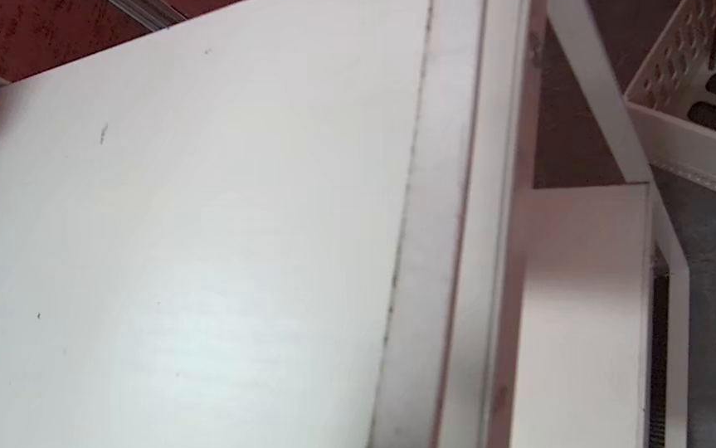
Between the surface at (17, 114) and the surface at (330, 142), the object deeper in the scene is the surface at (17, 114).
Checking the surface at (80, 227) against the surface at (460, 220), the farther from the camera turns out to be the surface at (80, 227).
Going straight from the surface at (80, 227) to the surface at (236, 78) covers 83 mm.
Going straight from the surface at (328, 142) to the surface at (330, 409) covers 61 mm.
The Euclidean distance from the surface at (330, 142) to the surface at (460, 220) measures 58 mm.
